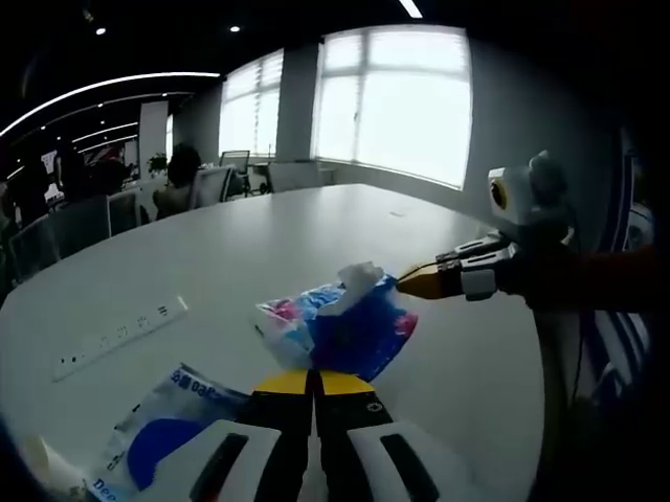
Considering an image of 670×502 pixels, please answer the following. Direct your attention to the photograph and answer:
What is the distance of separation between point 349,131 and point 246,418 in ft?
9.062

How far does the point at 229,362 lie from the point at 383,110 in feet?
8.301

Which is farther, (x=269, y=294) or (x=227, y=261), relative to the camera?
(x=227, y=261)

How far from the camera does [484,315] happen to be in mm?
325

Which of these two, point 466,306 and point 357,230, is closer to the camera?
point 466,306

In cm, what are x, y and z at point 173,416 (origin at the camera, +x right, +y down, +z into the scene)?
(-16.0, 15.8, 14.4)

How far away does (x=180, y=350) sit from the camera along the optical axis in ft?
0.772

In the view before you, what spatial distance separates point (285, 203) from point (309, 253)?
0.429 metres

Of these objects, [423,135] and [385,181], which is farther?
[385,181]

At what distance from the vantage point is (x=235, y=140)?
11.258 ft

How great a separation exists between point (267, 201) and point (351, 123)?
2003 millimetres

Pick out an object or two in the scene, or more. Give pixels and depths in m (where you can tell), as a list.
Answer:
- flat blue-and-white plastic packet (162, 427)
- long white power strip (121, 337)
- crumpled blue plastic tissue pack (347, 326): 0.136 m

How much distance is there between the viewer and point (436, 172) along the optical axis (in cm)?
183.0

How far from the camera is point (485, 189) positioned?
144.7 cm

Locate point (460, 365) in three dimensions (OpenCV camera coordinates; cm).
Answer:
(17.8, 13.8, 23.8)

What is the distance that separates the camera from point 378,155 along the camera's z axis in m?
2.191

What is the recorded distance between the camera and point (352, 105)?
6.888 feet

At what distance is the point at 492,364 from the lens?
0.231m
